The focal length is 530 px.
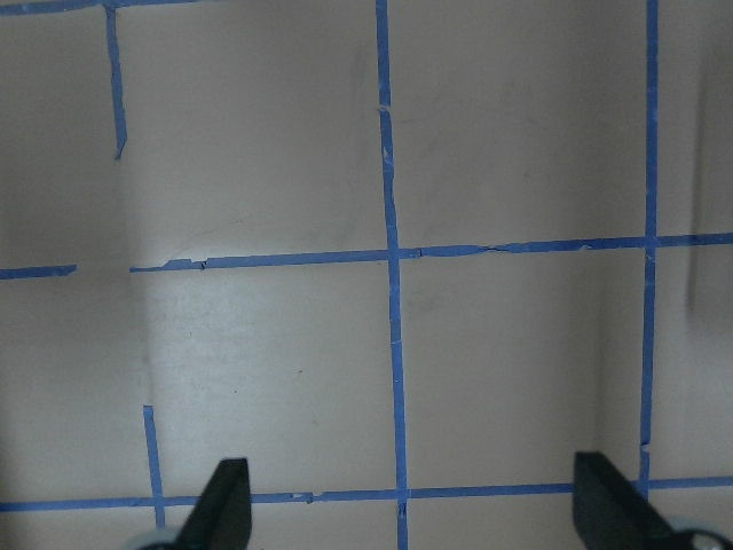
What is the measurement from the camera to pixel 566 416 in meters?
0.51

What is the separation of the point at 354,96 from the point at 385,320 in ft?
0.68

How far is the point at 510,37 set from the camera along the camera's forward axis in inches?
18.43

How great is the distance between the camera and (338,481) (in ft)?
1.74

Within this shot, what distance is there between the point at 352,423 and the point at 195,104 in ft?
1.09

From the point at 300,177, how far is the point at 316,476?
29.2 centimetres

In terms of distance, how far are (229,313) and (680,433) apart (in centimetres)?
45.0

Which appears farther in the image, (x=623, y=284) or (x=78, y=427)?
(x=78, y=427)

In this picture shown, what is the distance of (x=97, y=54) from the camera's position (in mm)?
479

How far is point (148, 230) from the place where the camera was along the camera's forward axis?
19.67 inches

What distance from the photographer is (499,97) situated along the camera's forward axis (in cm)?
47.5

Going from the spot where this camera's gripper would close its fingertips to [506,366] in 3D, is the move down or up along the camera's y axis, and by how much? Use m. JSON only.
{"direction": "down", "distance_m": 0.029}

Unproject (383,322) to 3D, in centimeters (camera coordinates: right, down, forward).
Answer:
(1.4, 4.5, 50.6)

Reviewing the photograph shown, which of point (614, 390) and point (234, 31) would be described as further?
point (614, 390)

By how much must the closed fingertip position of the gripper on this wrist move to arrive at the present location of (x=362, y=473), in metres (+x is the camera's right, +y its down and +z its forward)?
(-0.018, 0.139, 0.367)

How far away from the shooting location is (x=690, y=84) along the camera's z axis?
18.49 inches

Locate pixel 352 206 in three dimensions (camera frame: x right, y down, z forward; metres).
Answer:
(-0.015, -0.063, 0.492)

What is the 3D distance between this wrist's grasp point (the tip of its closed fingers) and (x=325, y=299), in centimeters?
35.0

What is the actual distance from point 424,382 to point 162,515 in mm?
299

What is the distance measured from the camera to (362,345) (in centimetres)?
51.0

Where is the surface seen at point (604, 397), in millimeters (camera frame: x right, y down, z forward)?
(225, 117, 510)

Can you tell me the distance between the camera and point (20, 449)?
1.747 feet

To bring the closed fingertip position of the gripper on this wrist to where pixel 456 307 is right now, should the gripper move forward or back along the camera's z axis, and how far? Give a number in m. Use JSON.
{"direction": "forward", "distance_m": 0.342}

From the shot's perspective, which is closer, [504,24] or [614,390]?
[504,24]

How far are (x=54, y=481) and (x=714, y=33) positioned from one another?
754mm
